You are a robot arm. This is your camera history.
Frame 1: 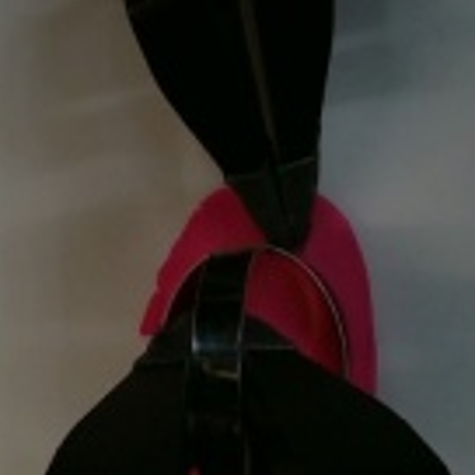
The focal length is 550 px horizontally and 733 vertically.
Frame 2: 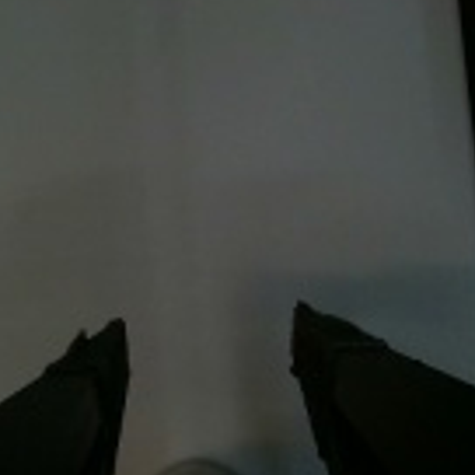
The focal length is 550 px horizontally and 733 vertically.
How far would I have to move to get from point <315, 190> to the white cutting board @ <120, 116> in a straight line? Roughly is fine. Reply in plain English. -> They're about 8 cm apart.
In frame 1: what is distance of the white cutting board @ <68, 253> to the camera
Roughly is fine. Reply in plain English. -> It's 20 cm away.
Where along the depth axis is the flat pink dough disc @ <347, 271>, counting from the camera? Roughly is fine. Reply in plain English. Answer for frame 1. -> Approximately 18 cm.
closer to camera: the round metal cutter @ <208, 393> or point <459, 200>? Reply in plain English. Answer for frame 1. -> The round metal cutter @ <208, 393>, I think.
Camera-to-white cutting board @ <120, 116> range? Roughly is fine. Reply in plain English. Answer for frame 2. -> Roughly 21 cm.
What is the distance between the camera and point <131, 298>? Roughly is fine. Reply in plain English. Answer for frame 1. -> I'd say 20 cm.
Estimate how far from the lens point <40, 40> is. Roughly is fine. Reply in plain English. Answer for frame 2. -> 22 cm or so.
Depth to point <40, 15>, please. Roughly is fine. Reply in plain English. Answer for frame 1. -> It's about 21 cm away.
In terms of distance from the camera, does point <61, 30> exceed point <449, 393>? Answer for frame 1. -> yes
